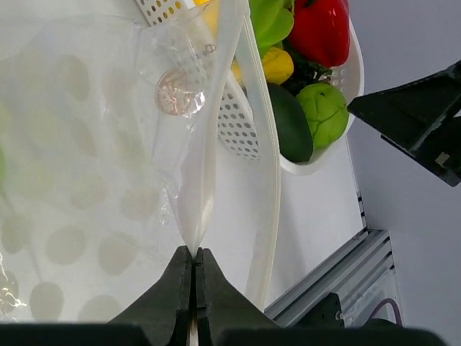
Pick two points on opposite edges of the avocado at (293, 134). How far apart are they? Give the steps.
True size ~ 7.7 cm
Endpoints: (285, 90), (299, 162)
Apparent size = sqrt((299 - 285)**2 + (162 - 90)**2) = 73 px
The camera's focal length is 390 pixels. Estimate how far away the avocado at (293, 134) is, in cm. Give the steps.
Depth = focal length * true size / apparent size = 390 * 7.7 / 73 = 41.1 cm
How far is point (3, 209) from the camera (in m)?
0.299
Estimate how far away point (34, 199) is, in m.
0.318
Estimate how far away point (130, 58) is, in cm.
34.8
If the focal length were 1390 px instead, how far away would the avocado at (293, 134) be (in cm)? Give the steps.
Depth = focal length * true size / apparent size = 1390 * 7.7 / 73 = 146.6 cm
